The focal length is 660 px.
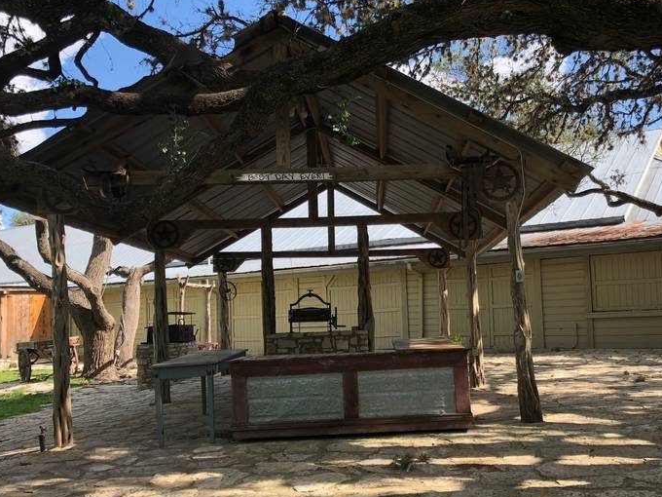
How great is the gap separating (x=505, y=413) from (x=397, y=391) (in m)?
1.72

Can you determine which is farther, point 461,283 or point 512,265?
point 461,283

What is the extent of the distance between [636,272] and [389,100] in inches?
432

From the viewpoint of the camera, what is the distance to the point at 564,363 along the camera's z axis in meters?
13.4

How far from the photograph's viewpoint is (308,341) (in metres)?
8.47

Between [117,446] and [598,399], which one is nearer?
[117,446]

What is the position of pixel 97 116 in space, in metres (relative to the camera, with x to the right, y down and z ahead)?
(-2.62, -1.49, 7.62)

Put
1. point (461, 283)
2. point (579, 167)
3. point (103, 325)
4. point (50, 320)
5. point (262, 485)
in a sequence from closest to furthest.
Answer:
point (262, 485) < point (579, 167) < point (103, 325) < point (461, 283) < point (50, 320)

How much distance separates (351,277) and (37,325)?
12.7 meters

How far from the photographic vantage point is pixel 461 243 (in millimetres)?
11829

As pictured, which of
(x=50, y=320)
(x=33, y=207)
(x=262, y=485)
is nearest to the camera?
(x=262, y=485)

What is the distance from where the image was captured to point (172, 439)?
7.77 metres

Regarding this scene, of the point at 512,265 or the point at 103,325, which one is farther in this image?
the point at 103,325

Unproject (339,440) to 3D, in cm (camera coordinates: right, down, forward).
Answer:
(9, 202, 701)

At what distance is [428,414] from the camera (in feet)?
23.4

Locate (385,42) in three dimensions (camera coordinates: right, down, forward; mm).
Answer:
(487, -1847, 5914)

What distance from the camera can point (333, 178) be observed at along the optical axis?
7909 mm

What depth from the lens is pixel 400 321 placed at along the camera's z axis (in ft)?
63.7

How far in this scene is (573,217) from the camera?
58.3 feet

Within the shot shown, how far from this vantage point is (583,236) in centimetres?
1607

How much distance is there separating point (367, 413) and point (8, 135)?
652 cm

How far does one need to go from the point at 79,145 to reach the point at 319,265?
12.3 m

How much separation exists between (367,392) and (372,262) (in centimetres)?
1166
